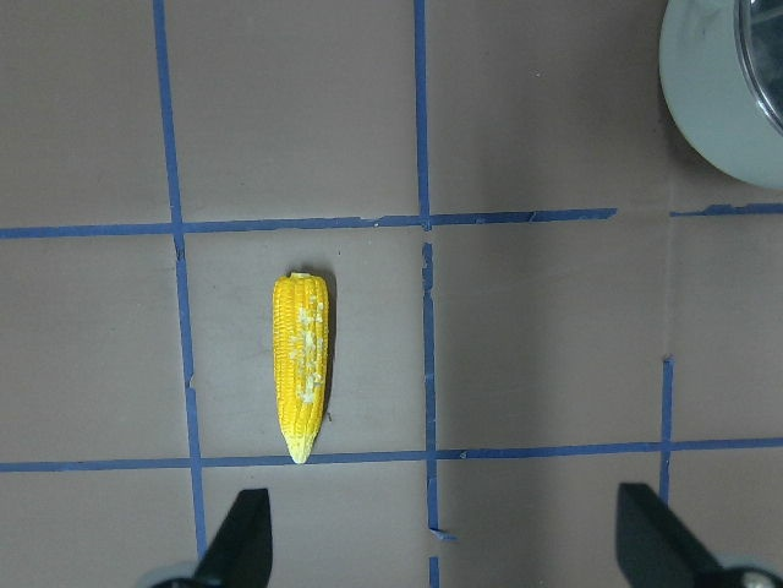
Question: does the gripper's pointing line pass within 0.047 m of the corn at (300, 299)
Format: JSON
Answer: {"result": false}

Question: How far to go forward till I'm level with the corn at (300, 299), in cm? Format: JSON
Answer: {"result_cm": 34.9}

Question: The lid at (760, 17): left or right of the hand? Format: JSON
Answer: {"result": "right"}

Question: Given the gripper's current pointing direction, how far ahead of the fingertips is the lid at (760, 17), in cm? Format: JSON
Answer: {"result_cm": 26.2}

